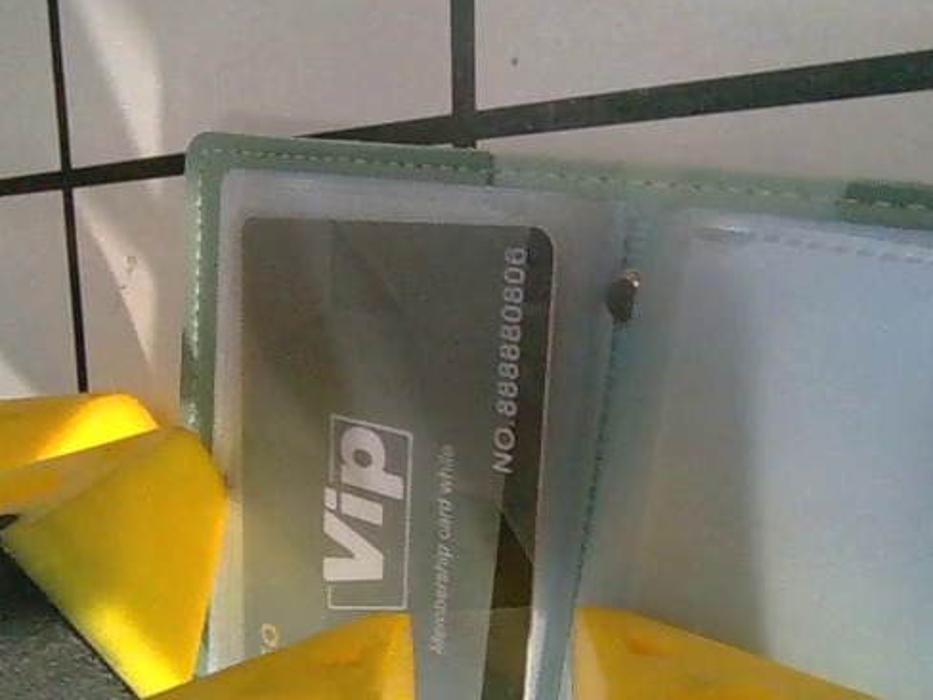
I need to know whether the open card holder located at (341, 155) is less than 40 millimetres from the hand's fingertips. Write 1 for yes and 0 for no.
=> 0
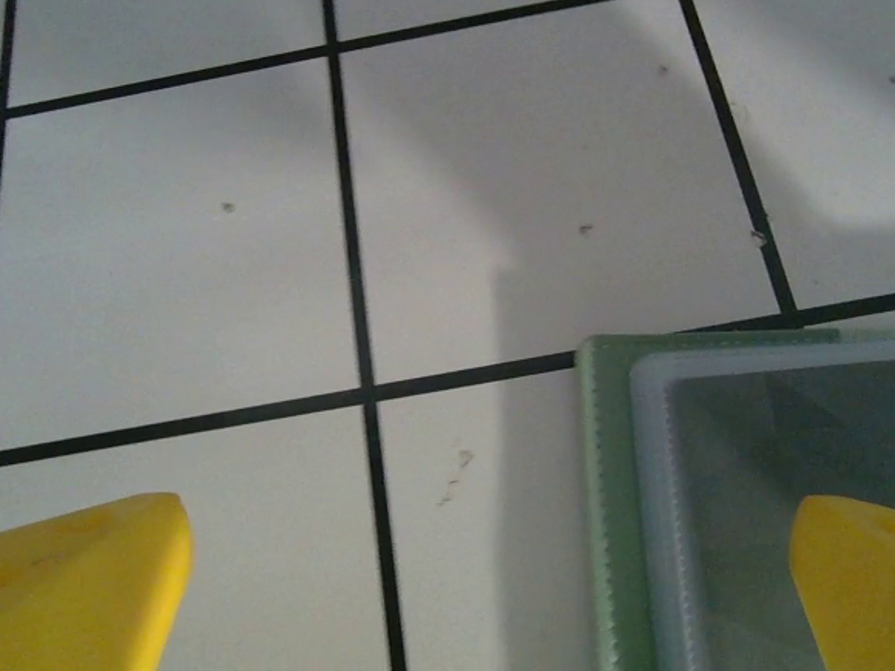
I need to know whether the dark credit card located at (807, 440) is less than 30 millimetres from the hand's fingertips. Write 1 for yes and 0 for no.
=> 0
